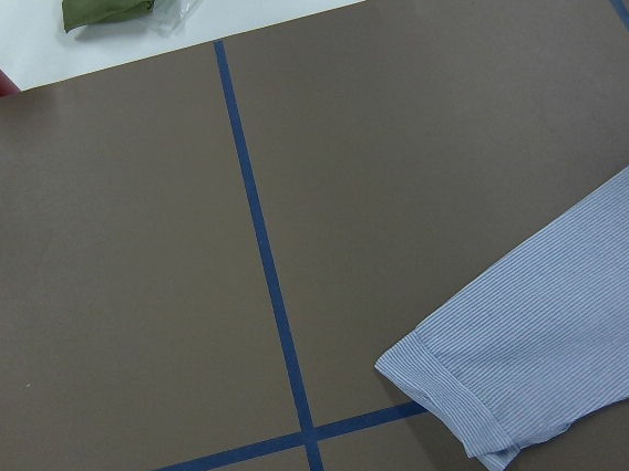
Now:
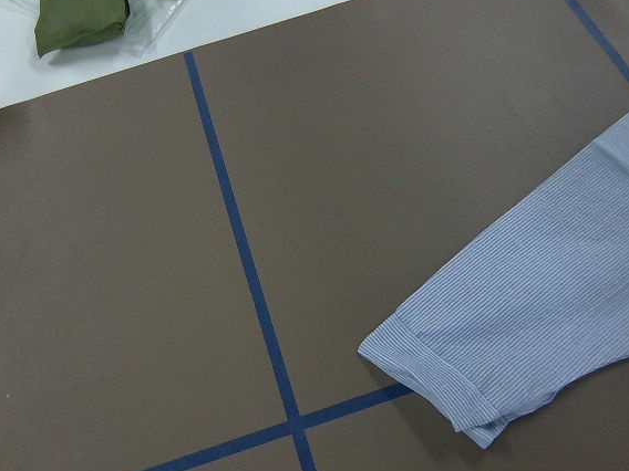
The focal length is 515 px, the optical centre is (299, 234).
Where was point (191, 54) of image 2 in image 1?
[221, 44]
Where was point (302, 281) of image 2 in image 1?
[323, 291]
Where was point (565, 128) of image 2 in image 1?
[603, 148]
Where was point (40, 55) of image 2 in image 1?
[66, 30]
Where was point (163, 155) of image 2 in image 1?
[188, 150]
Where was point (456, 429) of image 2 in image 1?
[469, 455]
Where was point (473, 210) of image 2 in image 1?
[501, 229]
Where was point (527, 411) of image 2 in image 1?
[541, 440]
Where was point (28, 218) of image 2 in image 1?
[51, 206]
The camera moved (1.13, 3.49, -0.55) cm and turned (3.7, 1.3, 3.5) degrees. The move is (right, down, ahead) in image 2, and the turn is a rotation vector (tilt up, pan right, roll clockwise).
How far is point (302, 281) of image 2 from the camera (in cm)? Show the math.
Match in image 1: (323, 291)
Lens distortion: small
Corrected for the turn = (323, 291) rotated by (-3.7, -1.3, -3.5) degrees = (316, 324)
Disparity in y = 324 - 281 = 43 px
Pixels from centre = 324 - 234 = 90 px
Depth = (focal length * move down - pixels from centre * move ahead) / disparity = (515 * 3.49 - 90 * (-0.55)) / 43 = (1797.35 - (-49.5)) / 43 = 1846.85 / 43 = 42.9 cm
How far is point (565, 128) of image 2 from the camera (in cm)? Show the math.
Match in image 1: (603, 148)
Lens distortion: small
Corrected for the turn = (603, 148) rotated by (-3.7, -1.3, -3.5) degrees = (580, 165)
Disparity in y = 165 - 128 = 37 px
Pixels from centre = 165 - 234 = -69 px
Depth = (focal length * move down - pixels from centre * move ahead) / disparity = (515 * 3.49 - (-69) * (-0.55)) / 37 = (1797.35 - 37.95) / 37 = 1759.4 / 37 = 47.6 cm
